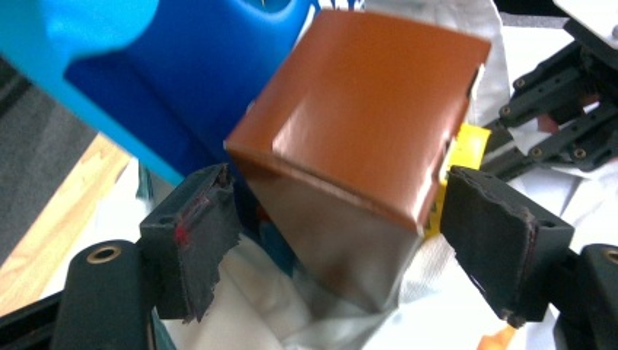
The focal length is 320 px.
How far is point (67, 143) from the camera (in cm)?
121.2
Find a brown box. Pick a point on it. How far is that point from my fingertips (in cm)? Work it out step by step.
Where the fingertips would meet: pixel (337, 193), depth ~ 11.2 cm
Brown box: pixel (356, 137), depth ~ 7.8 cm
Forward = object depth - fingertip depth = 7.8 - 11.2 = -3.4 cm
Right of the fingertips ~ 0.1 cm
Down from the fingertips ~ -1.6 cm
Straight-line distance = sqrt(forward**2 + right**2 + down**2) = sqrt((-3.4)**2 + 0.1**2 + (-1.6)**2) = 3.8 cm
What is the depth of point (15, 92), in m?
1.41
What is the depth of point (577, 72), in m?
0.20
